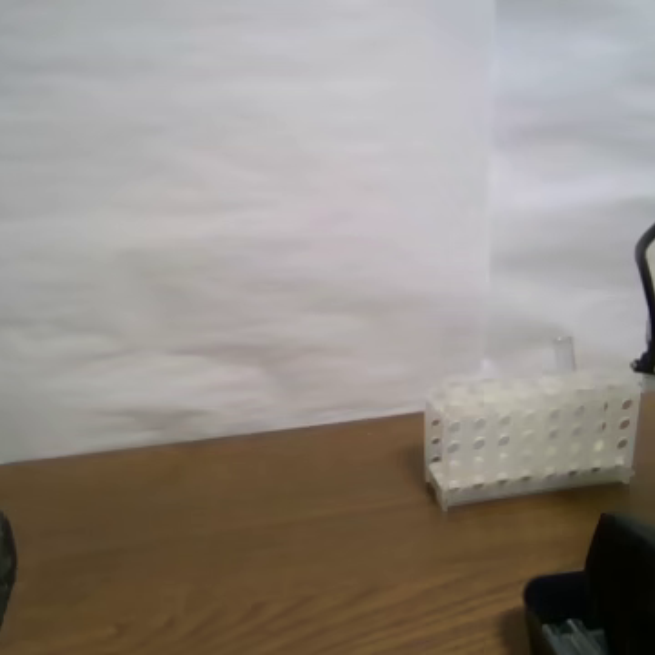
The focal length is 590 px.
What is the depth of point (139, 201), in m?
0.575
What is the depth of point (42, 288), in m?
0.590
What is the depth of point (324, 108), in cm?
56.9
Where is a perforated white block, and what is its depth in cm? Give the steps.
Position in the image: (524, 435)
Opposite edges: (426, 446), (635, 431)
Span in the image = sqrt((635 - 426)^2 + (446 - 431)^2) = 210 px
Physical span: about 18.4 cm
Depth = focal length * physical span / span in the image = 590 * 18.4 / 210 = 51.7 cm
